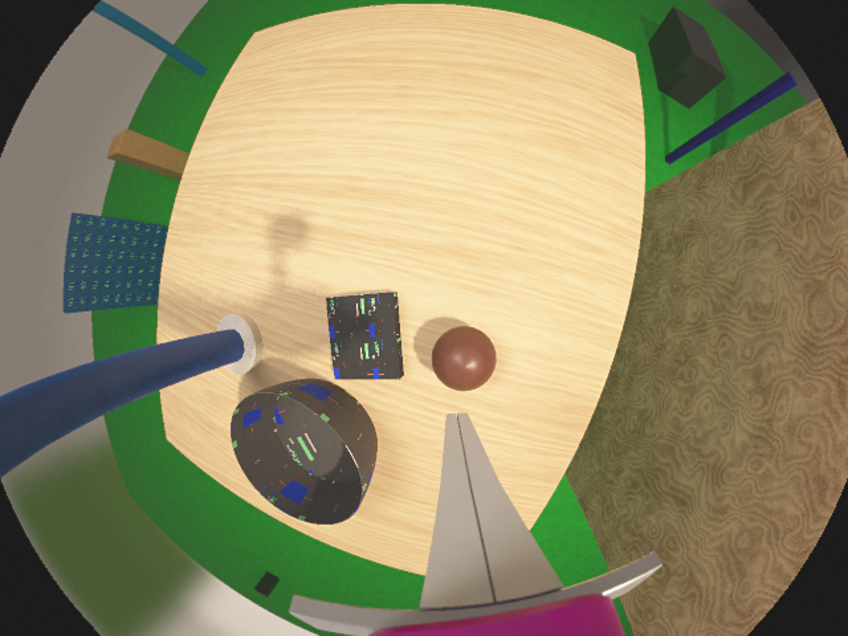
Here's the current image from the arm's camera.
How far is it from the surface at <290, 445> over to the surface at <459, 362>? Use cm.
30.0
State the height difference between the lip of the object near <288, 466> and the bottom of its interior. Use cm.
8.7
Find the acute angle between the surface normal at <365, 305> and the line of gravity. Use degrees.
0
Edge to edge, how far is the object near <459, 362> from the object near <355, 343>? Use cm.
4.0
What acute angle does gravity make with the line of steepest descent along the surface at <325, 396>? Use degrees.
6
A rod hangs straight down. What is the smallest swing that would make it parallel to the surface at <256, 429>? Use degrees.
7
